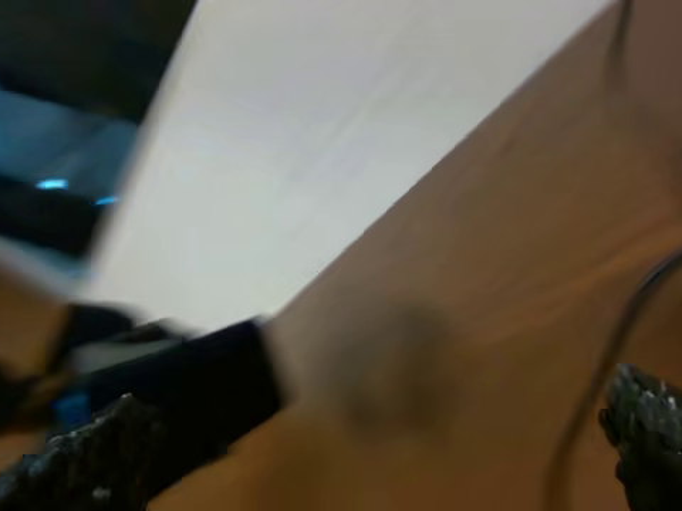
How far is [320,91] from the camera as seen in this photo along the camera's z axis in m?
0.596

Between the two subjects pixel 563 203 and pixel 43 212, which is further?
pixel 43 212

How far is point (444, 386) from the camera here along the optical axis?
14.32 inches

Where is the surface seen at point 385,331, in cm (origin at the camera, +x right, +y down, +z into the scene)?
(4.9, 8.2, 49.7)

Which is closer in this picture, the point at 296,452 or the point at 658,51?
the point at 658,51

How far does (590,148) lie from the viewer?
355 millimetres

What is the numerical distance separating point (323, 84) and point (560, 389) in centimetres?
46.3

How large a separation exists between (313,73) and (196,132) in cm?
21.1

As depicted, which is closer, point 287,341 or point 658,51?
point 658,51

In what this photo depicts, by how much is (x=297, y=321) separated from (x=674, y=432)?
2.440 feet

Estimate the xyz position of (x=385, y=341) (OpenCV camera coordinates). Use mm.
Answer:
(48, 91, 486)

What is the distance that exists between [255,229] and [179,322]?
39.1 centimetres

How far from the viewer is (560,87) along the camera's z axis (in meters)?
0.438

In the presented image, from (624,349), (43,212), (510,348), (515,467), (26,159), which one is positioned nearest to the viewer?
(624,349)

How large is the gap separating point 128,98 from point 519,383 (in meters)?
0.733

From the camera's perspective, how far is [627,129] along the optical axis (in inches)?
12.92

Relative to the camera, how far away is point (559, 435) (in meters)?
0.253

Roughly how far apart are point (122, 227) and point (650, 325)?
85.7cm

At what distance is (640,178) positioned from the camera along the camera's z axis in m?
0.295

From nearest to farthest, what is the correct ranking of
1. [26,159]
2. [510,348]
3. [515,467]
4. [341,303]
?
[515,467] → [510,348] → [341,303] → [26,159]

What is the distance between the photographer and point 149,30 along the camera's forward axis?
2.190 ft

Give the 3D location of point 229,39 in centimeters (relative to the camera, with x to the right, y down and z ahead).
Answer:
(-13.7, -26.8, 57.2)

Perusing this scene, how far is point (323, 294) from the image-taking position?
747 mm
